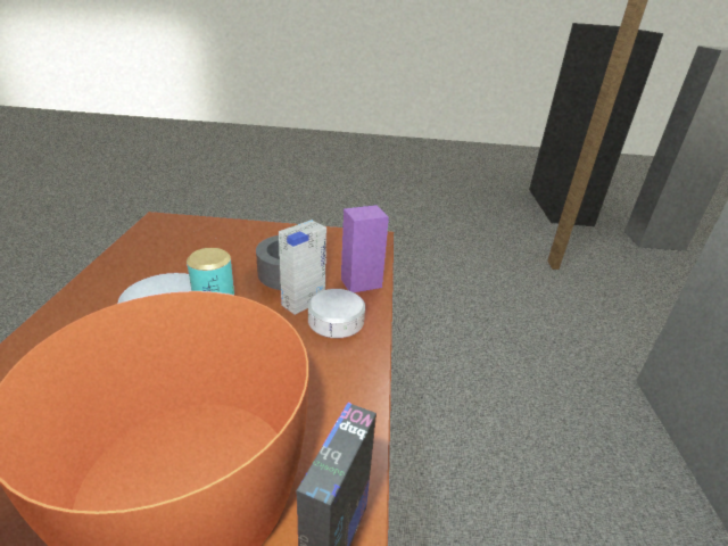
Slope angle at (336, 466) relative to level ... 0 degrees
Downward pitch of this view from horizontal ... 32 degrees
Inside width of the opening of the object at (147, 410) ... 0.239m
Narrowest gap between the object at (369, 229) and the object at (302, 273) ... 0.046m
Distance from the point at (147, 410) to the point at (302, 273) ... 0.271m
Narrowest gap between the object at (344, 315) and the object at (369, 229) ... 0.038m
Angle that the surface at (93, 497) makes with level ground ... 0 degrees
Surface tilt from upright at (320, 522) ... 0 degrees
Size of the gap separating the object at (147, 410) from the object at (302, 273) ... 0.176m
